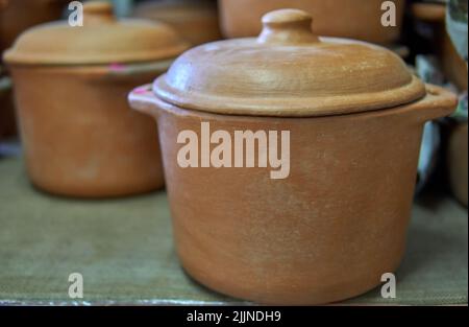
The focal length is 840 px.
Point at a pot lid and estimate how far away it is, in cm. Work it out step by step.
Position in the image: (289, 74)
Edges: (155, 80), (422, 83)
Size in the image = √((422 − 155)² + (83 − 80)²) = 267 px
Physical size ≈ 22.7 cm
Depth = focal length × physical size / size in the image = 840 × 22.7 / 267 = 71.4 cm
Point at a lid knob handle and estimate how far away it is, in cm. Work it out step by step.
Position in the image: (288, 27)
Edges: (264, 27), (312, 29)
Size in the image = √((312 − 264)² + (29 − 27)²) = 48 px
Physical size ≈ 4.4 cm
Depth = focal length × physical size / size in the image = 840 × 4.4 / 48 = 77.0 cm
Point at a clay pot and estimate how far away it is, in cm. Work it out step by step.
Position in the image: (326, 160)
Edges: (289, 304), (295, 13)
Size in the image = √((295 − 289)² + (304 − 13)²) = 291 px
Physical size ≈ 25.1 cm
Depth = focal length × physical size / size in the image = 840 × 25.1 / 291 = 72.5 cm
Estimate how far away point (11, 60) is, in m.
0.96
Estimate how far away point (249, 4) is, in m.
0.92
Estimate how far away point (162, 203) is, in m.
1.01
